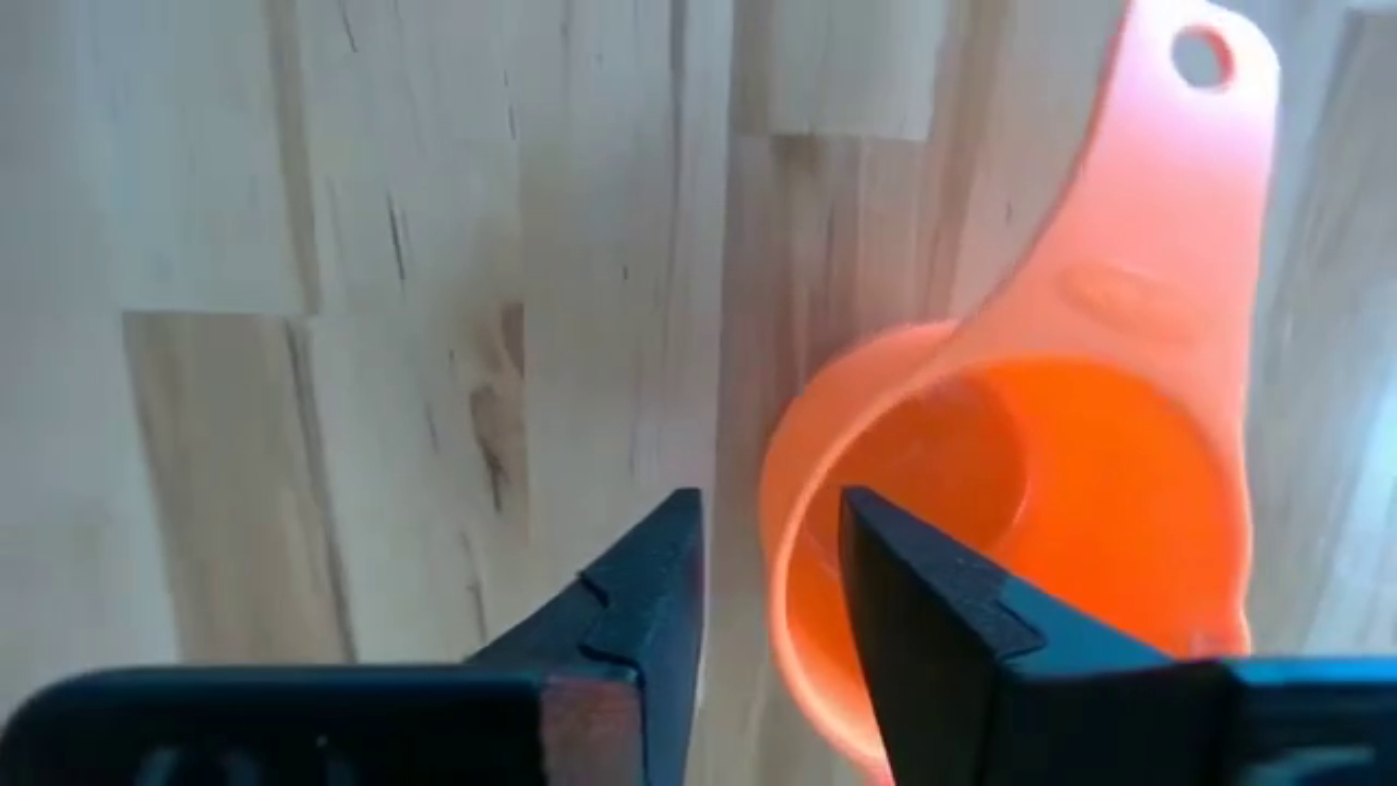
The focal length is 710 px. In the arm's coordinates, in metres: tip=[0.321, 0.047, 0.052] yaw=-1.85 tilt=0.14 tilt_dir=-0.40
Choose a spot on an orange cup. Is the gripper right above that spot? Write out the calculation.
Orange cup: at (1027, 492)
Where the gripper would land: (773, 488)
Offset right in the image ≈ 0.067 m
Offset up in the image ≈ -0.018 m
Image right, in the arm's axes = (cos(yaw), sin(yaw)) = (cos(-1.85), sin(-1.85)) = (-0.276, -0.961)
Image up, in the arm's axes = (-sin(yaw), cos(yaw)) = (0.961, -0.276)
Move = offset right × image right + offset up × image up = 0.067 × (-0.276, -0.961) + (-0.018) × (0.961, -0.276) = (-0.036, -0.059) m
Target = tip + move = (0.321, 0.047) + (-0.036, -0.059) = (0.285, -0.012) m
Length of the move = √((-0.036)² + (-0.059)²) = 0.069 m
Lined up (within 0.02 m)? 0.069 ≥ 0.02, so no
